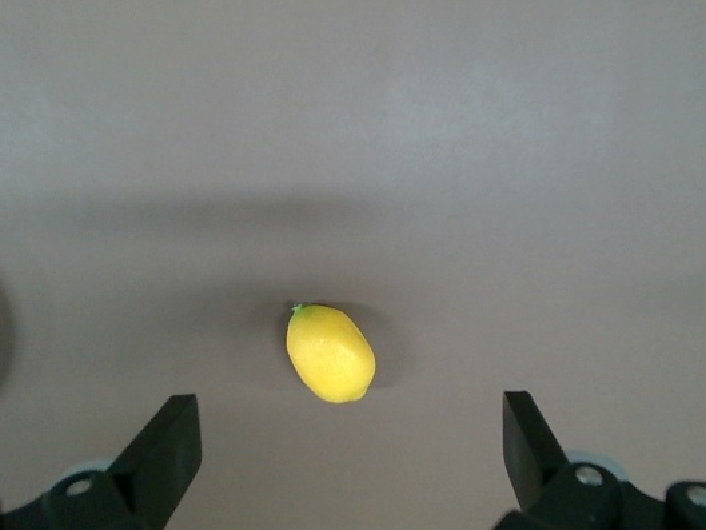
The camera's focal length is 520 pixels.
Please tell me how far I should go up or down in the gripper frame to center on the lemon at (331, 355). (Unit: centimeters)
8 cm down
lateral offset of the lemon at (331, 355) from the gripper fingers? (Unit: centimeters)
3 cm to the left
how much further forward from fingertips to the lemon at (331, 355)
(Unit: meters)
0.24 m
